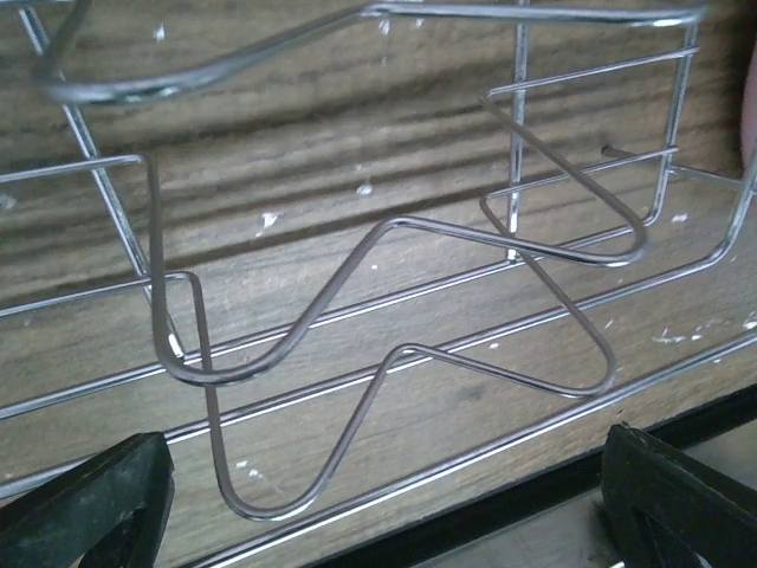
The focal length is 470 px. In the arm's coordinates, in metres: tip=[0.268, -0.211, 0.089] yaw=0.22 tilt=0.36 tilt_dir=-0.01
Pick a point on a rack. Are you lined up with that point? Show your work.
Rack: at (83, 94)
Spot straight below the gripper: (303, 278)
Error right in the image ~ -0.051 m
Error up in the image ~ 0.063 m
Image right, in the arm's axes = (cos(yaw), sin(yaw)) = (cos(0.22), sin(0.22)) = (0.976, 0.218)
Image up, in the arm's axes = (-sin(yaw), cos(yaw)) = (-0.218, 0.976)
Move = error right * image right + error up * image up = -0.051 * (0.976, 0.218) + 0.063 * (-0.218, 0.976) = (-0.064, 0.050) m
Goal = tip + move = (0.268, -0.211) + (-0.064, 0.050) = (0.204, -0.161) m
Distance to move = sqrt((-0.064)**2 + 0.050**2) = 0.081 m
Lined up (within 0.02 m)? 0.081 >= 0.02, so no
